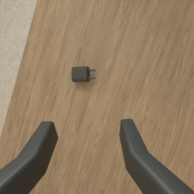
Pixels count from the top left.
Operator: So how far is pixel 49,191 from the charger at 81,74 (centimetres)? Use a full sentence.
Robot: As the crow flies, pixel 49,191 to the charger at 81,74 is 33 cm.
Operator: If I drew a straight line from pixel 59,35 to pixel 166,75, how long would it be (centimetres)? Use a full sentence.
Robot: The distance of pixel 59,35 from pixel 166,75 is about 29 cm.
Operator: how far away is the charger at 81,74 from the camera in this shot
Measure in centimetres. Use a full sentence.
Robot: Along the camera's viewing axis, the charger at 81,74 is 26 cm out.
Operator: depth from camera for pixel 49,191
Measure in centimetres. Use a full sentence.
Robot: Pixel 49,191 appears at a camera distance of 31 cm.
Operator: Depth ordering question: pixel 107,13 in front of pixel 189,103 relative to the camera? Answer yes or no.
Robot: No
